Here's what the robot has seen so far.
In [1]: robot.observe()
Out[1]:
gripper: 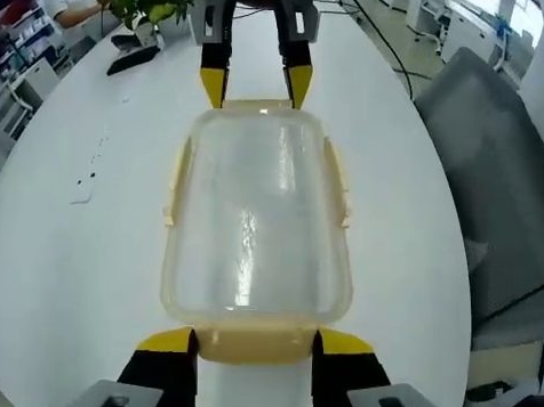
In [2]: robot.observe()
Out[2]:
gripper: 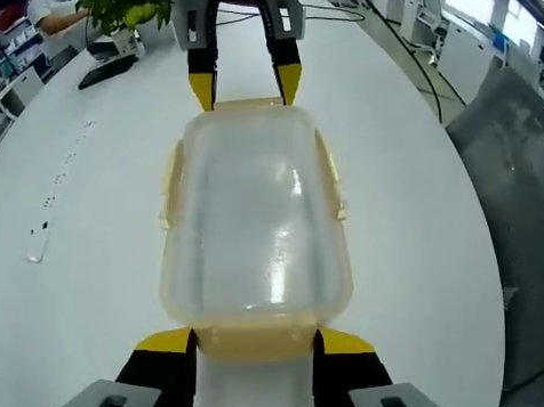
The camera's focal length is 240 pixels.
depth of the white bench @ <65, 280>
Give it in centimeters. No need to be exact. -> 18 cm
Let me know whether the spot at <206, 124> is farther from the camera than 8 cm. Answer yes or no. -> yes
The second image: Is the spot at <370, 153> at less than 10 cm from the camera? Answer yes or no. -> no
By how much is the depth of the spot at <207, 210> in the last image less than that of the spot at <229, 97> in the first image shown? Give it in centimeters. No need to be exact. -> 20 cm
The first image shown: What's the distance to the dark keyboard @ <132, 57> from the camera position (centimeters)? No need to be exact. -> 54 cm
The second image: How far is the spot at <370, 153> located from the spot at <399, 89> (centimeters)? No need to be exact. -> 20 cm
